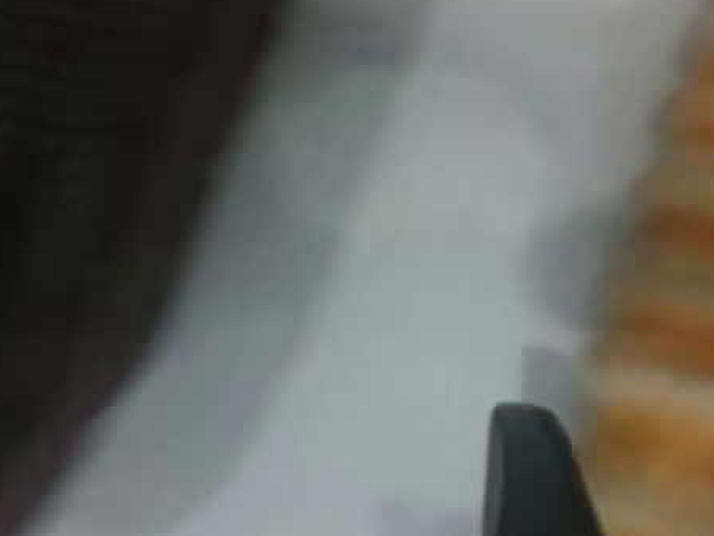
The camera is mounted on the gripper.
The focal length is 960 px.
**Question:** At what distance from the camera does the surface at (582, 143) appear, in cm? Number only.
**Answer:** 21.9

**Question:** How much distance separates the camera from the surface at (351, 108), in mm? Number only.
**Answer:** 229

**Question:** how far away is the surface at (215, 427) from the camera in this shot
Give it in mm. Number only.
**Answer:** 225

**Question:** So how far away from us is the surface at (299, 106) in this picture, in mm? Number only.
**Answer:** 231

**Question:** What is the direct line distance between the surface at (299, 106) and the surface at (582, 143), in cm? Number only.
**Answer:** 6.6

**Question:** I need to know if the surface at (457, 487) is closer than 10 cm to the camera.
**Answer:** No.

